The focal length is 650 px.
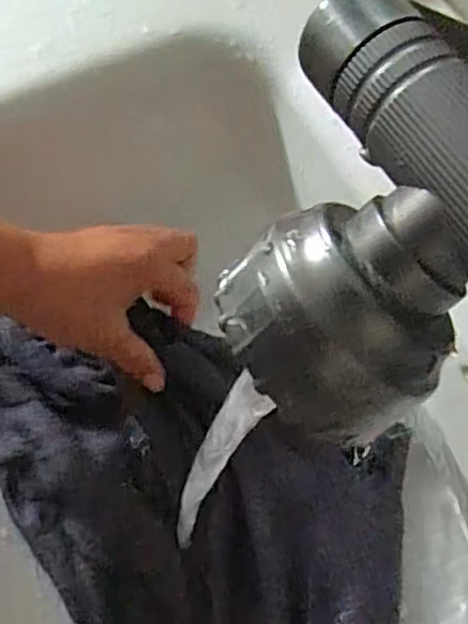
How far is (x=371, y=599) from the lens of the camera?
1.367 feet

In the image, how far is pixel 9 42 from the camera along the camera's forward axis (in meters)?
0.463

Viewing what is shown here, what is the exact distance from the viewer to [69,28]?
0.463m

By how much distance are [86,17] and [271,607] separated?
0.416 metres

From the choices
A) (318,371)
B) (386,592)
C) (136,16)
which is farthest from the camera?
(136,16)

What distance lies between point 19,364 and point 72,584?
0.459 feet

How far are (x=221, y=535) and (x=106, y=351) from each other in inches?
5.34

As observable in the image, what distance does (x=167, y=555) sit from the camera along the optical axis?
0.432 m

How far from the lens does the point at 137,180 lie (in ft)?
1.681

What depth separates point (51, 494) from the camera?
1.423 feet

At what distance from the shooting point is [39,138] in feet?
1.535

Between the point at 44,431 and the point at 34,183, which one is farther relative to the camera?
the point at 34,183

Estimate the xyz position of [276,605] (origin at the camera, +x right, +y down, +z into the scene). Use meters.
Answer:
(0.027, 0.173, 0.418)

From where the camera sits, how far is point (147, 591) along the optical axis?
0.429m

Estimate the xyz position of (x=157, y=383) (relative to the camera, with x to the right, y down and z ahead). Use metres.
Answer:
(-0.049, 0.045, 0.447)

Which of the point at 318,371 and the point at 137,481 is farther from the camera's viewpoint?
the point at 137,481

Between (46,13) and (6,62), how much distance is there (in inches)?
1.87

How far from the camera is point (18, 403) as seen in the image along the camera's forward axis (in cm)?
44.8

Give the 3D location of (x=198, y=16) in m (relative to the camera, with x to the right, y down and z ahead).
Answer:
(-0.027, -0.220, 0.463)

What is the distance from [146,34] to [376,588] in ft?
1.314

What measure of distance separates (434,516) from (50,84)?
1.312 ft

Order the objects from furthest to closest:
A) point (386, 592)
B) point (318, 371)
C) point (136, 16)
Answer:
1. point (136, 16)
2. point (386, 592)
3. point (318, 371)

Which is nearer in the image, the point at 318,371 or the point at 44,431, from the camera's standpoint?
the point at 318,371
